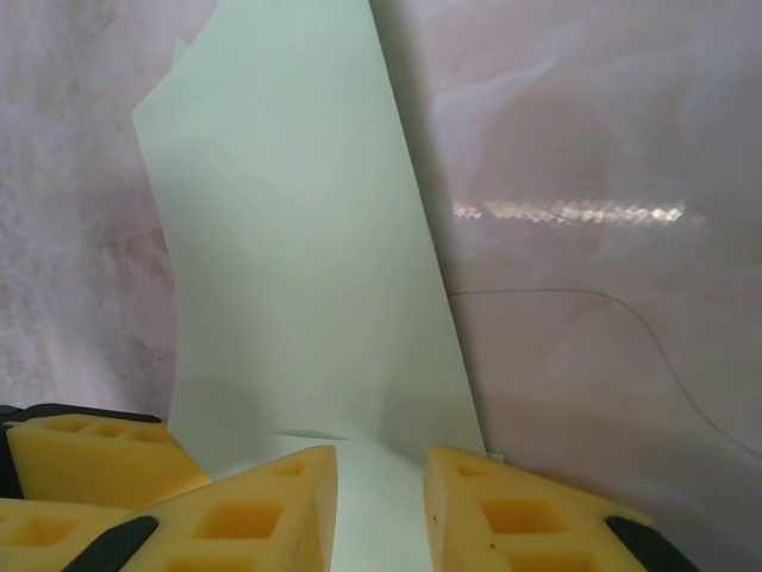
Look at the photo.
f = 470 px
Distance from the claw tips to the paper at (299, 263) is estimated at 5 cm.
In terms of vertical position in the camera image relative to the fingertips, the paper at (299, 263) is further up.
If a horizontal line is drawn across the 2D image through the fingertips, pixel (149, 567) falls below it.
